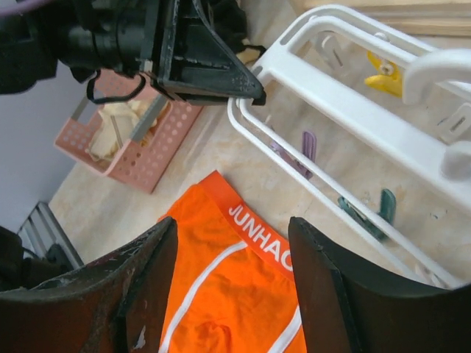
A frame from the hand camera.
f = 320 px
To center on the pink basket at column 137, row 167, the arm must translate left.
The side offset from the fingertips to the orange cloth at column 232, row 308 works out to 0.006 m to the left.
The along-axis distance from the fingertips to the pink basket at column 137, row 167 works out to 0.232 m.
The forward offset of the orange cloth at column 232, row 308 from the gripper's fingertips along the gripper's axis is 0.019 m.
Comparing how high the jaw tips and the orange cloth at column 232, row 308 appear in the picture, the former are higher.
